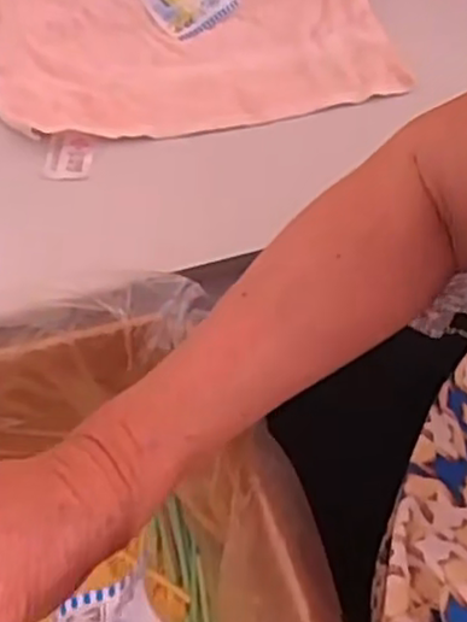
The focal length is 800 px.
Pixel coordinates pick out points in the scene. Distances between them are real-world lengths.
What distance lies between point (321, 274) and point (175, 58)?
0.308 m

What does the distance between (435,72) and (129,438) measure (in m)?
0.396

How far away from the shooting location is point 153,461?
34.7cm

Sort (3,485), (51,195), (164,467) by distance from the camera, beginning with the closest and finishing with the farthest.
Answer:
(3,485), (164,467), (51,195)

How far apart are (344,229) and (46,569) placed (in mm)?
184

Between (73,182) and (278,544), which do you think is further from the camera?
(73,182)

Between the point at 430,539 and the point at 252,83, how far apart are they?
1.180 feet

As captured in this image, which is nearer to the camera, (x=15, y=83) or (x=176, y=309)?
(x=176, y=309)

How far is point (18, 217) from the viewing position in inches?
20.70

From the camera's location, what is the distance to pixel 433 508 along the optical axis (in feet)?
1.181

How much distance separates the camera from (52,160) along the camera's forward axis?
0.536 metres

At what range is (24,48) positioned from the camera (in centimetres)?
58.5

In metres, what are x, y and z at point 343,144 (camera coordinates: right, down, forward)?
(0.079, -0.120, 0.564)

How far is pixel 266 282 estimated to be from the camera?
37.5cm

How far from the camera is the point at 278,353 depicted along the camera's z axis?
0.367m

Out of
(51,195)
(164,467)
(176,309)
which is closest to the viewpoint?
(164,467)

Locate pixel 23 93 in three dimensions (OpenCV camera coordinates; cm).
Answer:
(-14.6, -15.3, 56.4)

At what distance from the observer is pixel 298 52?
608 millimetres

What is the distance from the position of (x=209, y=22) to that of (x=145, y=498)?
1.387ft

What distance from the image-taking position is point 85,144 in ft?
1.780

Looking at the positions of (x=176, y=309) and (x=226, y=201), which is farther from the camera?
(x=226, y=201)

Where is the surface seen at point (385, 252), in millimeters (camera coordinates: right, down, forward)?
(69, -27, 362)

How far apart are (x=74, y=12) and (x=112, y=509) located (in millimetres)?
416
